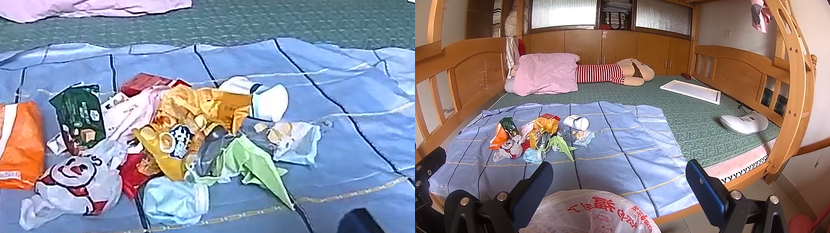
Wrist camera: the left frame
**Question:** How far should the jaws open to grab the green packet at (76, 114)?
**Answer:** Roughly 2.0 inches

